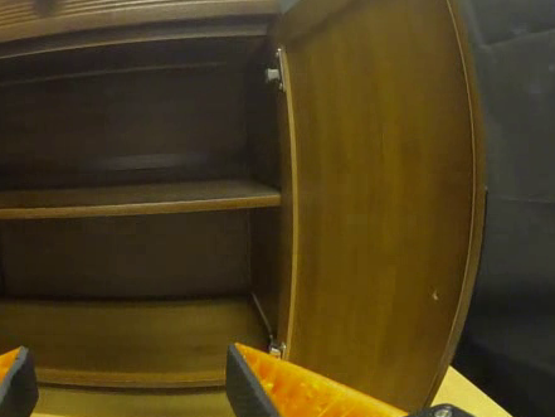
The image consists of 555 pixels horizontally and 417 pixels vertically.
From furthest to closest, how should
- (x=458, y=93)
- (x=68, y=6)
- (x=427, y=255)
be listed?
1. (x=68, y=6)
2. (x=427, y=255)
3. (x=458, y=93)

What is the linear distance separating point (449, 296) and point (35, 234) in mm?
805

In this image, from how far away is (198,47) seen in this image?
0.49 meters

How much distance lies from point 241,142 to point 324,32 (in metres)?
0.47

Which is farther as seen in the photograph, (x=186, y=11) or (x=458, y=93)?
(x=186, y=11)

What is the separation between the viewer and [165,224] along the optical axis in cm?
80.6

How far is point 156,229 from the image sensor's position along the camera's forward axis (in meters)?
0.81

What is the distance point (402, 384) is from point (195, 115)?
0.66m

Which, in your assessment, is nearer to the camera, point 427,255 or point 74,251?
point 427,255

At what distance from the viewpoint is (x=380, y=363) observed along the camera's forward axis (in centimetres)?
30.3

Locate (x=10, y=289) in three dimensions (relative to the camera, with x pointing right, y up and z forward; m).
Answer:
(-0.580, -0.225, 0.753)

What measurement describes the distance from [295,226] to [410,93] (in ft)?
0.86

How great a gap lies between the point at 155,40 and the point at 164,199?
0.22 metres

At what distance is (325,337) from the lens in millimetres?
411

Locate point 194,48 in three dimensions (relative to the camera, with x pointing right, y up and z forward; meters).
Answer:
(-0.101, 0.244, 0.501)

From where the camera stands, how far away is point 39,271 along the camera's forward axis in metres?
0.77

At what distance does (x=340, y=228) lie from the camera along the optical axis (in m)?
0.38

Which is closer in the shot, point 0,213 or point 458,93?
point 458,93

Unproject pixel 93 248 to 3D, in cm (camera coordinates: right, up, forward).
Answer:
(-38.0, -10.3, 78.5)

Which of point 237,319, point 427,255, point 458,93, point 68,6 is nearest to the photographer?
point 458,93

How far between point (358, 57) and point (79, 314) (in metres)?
0.70

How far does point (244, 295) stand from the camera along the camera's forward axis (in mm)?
860

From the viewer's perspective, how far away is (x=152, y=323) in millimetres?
698
